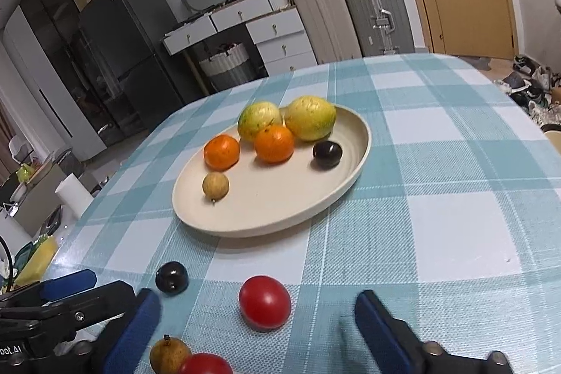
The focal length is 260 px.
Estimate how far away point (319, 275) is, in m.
0.17
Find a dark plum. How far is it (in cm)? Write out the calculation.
Position in the image: (171, 277)
Edge pixels: (164, 264), (179, 294)
Apparent span = √((179 − 164)² + (294 − 264)²) = 34 px
Real span ≈ 2.6 cm
Distance from the camera = focal length × real span ÷ apparent span = 260 × 2.6 ÷ 34 = 19.9 cm
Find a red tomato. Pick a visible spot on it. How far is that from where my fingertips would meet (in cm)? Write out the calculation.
Where the fingertips would meet: pixel (259, 296), depth ≈ 12.9 cm
Red tomato: pixel (265, 308), depth ≈ 14.0 cm
Forward = object depth − fingertip depth = 14.0 − 12.9 = 1.1 cm
Right of the fingertips ≈ 0.4 cm
Down from the fingertips ≈ 1.0 cm
Straight-line distance = √(forward² + right² + down²) = √(1.1² + 0.4² + 1.0²) = 1.5 cm
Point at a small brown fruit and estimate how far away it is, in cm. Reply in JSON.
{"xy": [168, 357], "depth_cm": 13.9}
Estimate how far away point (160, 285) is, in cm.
19.5
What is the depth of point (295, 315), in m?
0.15
